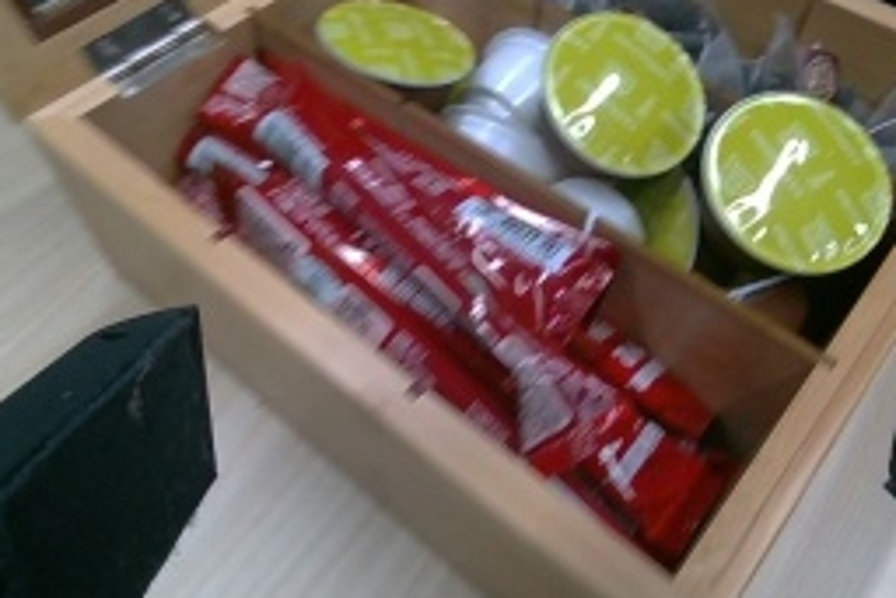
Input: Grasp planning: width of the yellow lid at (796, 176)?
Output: 0.053 m
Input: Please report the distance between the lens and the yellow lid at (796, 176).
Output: 0.207 m
